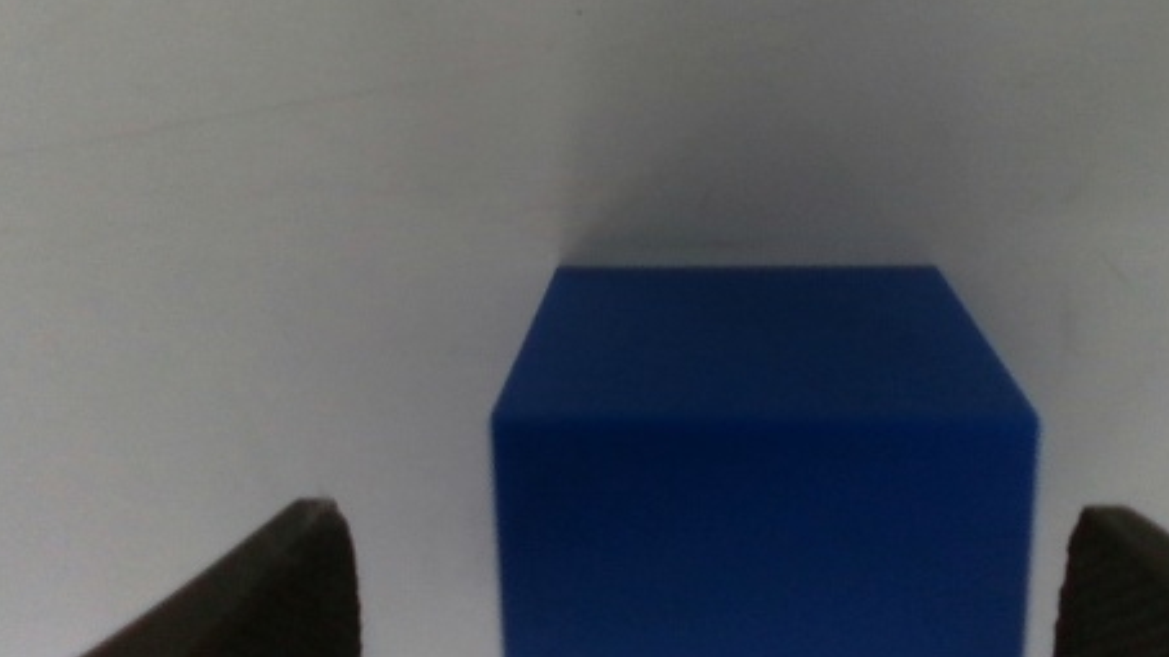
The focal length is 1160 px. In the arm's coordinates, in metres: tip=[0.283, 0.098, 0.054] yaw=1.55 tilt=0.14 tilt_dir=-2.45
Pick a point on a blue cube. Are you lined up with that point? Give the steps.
Blue cube: at (760, 490)
Where the gripper would land: (709, 586)
Error right in the image ≈ 0.005 m
Error up in the image ≈ 0.011 m
Image right, in the arm's axes = (cos(yaw), sin(yaw)) = (cos(1.55), sin(1.55)) = (0.021, 1.000)
Image up, in the arm's axes = (-sin(yaw), cos(yaw)) = (-1.000, 0.021)
Move = error right × image right + error up × image up = 0.005 × (0.021, 1.000) + 0.011 × (-1.000, 0.021) = (-0.011, 0.005) m
Goal = tip + move = (0.283, 0.098) + (-0.011, 0.005) = (0.272, 0.103) m
Distance to move = √((-0.011)² + 0.005²) = 0.012 m
Lined up (within 0.02 m)? 0.012 < 0.02, so yes
